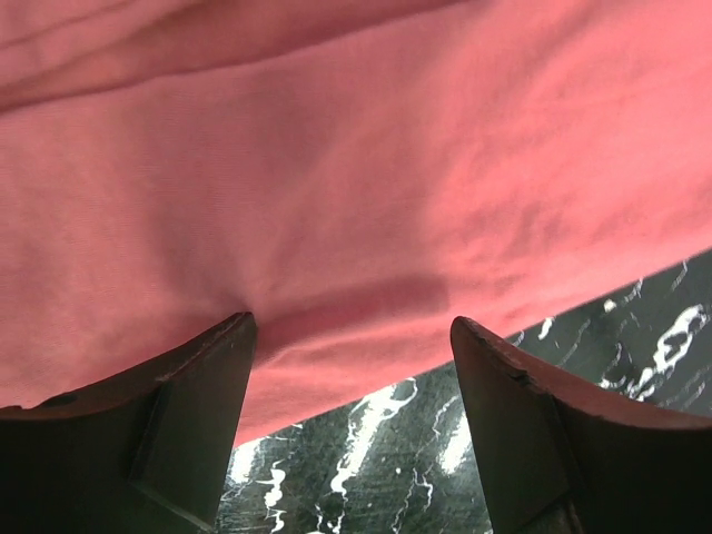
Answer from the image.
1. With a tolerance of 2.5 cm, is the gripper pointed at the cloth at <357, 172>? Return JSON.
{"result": false}
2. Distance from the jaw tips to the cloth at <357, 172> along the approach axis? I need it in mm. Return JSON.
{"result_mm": 26}
